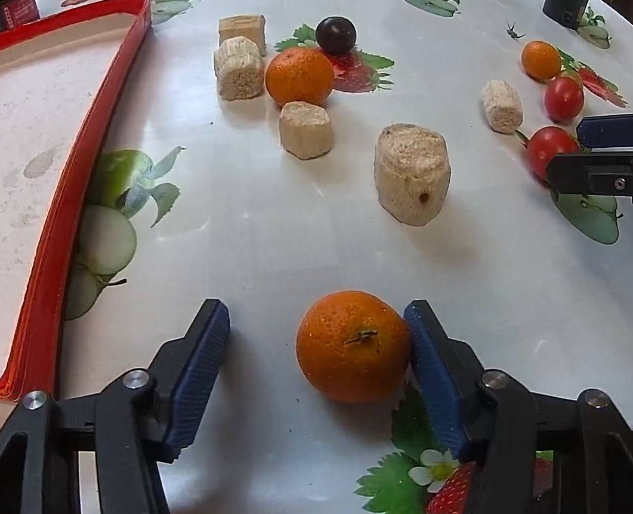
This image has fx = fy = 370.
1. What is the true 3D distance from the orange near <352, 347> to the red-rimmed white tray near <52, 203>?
Approx. 0.119 meters.
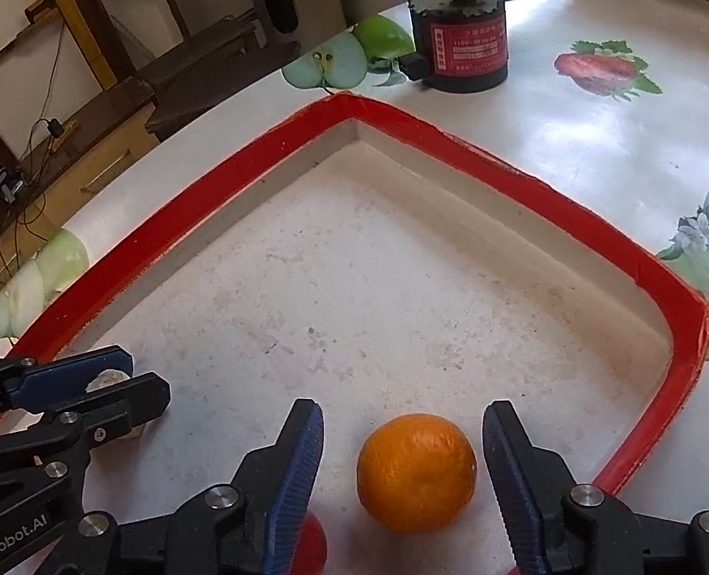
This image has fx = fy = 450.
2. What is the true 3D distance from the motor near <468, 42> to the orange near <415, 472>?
Approx. 0.222 meters.
